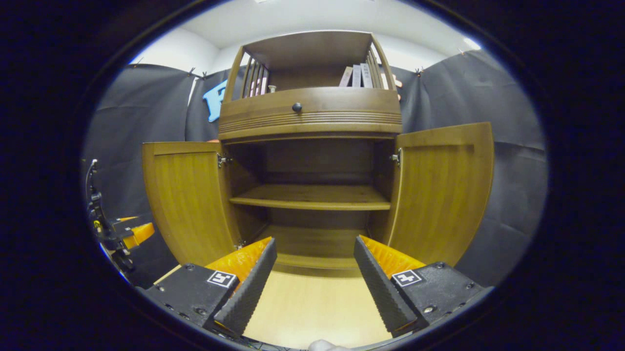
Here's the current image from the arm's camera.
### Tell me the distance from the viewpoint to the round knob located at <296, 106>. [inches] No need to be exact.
I'd say 15 in.

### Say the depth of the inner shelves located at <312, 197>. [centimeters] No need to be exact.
That's 53 cm.

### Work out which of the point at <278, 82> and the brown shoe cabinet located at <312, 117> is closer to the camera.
The brown shoe cabinet located at <312, 117>, it seems.

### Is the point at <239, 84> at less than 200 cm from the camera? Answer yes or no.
Yes.

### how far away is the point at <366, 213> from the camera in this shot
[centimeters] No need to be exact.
It's 80 cm away.

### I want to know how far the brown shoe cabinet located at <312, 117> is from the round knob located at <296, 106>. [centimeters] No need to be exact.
I'd say 6 cm.

